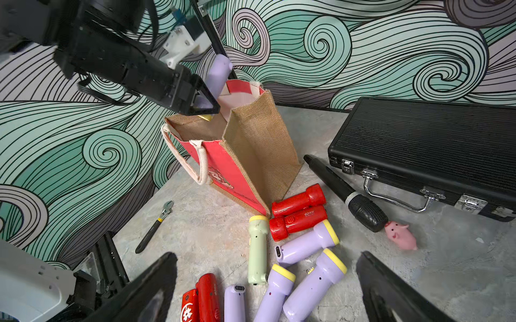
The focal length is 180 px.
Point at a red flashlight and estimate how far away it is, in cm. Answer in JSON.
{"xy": [303, 219], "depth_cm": 38.1}
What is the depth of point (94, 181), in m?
0.567
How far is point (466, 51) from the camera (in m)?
0.360
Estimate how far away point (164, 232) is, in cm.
53.5
